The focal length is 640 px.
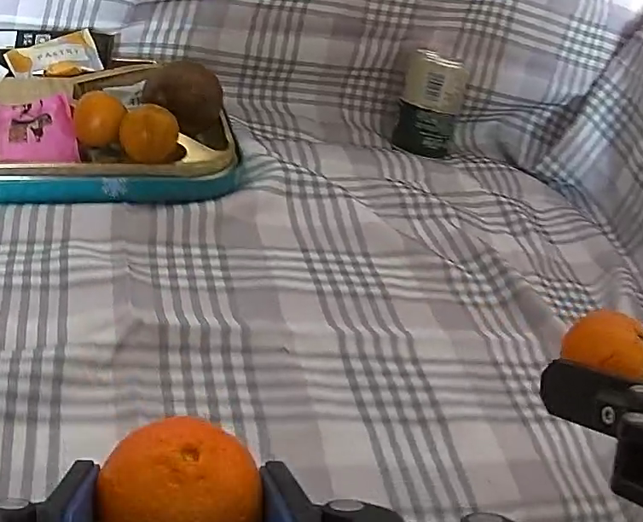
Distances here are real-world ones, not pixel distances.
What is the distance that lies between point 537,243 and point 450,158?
140 millimetres

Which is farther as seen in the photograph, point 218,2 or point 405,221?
point 218,2

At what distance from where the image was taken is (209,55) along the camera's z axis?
568mm

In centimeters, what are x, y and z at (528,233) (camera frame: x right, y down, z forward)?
(17.2, -2.5, 50.8)

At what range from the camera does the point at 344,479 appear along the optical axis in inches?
11.16

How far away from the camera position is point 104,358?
29.8cm

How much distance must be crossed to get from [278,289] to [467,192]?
9.09 inches

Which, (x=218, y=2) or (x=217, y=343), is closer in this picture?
(x=217, y=343)

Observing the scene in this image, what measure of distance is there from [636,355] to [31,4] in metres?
0.538

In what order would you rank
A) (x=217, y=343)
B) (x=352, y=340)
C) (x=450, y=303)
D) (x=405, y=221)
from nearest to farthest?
(x=217, y=343), (x=352, y=340), (x=450, y=303), (x=405, y=221)

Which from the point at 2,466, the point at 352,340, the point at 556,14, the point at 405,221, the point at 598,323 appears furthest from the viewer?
the point at 556,14

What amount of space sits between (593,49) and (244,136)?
35.3 centimetres

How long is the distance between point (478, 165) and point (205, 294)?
32.7 centimetres

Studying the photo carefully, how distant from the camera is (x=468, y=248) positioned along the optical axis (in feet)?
1.508

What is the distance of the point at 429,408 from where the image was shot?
1.090 feet

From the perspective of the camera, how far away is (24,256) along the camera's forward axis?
1.136 feet

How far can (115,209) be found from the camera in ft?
1.281

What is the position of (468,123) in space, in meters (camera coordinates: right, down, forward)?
(0.149, -0.137, 0.614)

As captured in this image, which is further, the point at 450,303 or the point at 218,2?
the point at 218,2

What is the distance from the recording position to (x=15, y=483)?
0.231 meters

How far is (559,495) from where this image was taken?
1.002 feet

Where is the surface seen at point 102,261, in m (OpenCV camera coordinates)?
(-0.126, -0.001, 0.355)

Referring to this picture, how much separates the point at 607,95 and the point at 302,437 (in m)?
0.465
